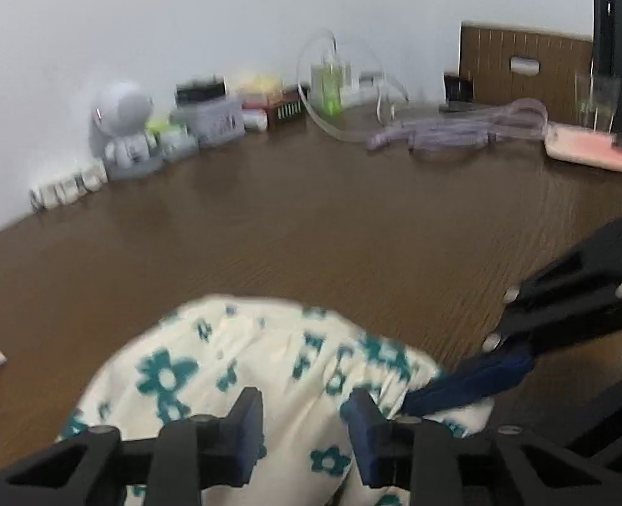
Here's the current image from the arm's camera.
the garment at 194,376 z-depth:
0.185 m
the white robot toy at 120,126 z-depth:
0.575 m
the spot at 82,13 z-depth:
0.534 m
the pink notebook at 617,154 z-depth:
0.541 m
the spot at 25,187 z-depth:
0.531 m
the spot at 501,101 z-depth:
1.181 m
